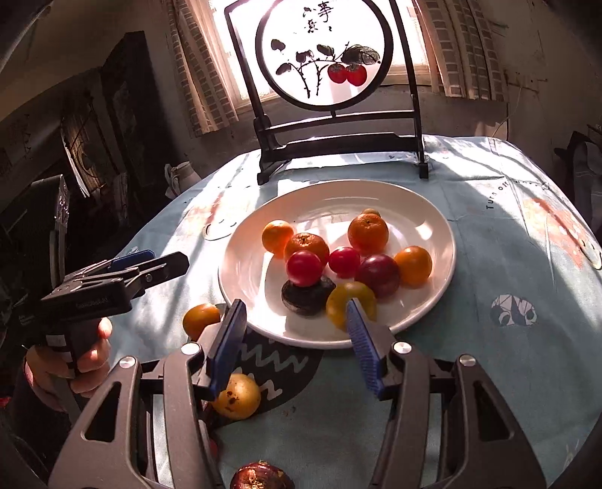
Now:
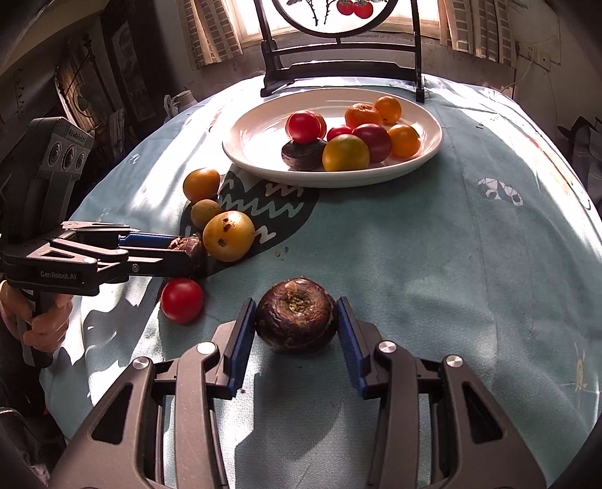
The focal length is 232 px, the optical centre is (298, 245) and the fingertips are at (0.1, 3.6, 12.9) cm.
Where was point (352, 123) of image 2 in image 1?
[356, 244]
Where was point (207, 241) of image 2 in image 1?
[216, 406]
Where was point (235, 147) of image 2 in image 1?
[231, 280]
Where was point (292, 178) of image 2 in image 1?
[295, 344]
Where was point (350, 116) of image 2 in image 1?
[354, 235]
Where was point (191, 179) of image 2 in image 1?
[190, 318]
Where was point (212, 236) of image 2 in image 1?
[219, 404]
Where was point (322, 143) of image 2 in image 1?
[325, 286]
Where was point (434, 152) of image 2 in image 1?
[449, 280]
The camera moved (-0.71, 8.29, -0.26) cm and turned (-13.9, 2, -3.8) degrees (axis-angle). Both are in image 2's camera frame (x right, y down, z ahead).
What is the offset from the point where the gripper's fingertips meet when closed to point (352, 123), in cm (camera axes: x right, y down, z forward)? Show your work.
In image 1: (356, 244)
Lens distortion: too large to triangulate
Depth by eye ≈ 23.4 cm
Right of the camera ≈ 6.2 cm
Down from the camera ≈ -13.9 cm
Offset = (right, down, depth) - fingertips = (6.2, -13.9, 23.4) - (0.1, 3.6, 12.9) = (6.1, -17.5, 10.5) cm
Between the fingers? no
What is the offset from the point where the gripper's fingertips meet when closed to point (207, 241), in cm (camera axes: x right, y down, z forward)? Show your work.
In image 1: (216, 406)
Lens distortion: too large to triangulate
Depth by eye ≈ 16.0 cm
Right of the camera ≈ -6.6 cm
Down from the camera ≈ -0.3 cm
Offset = (right, down, depth) - fingertips = (-6.6, -0.3, 16.0) - (0.1, 3.6, 12.9) = (-6.7, -3.9, 3.1) cm
Between the fingers? no
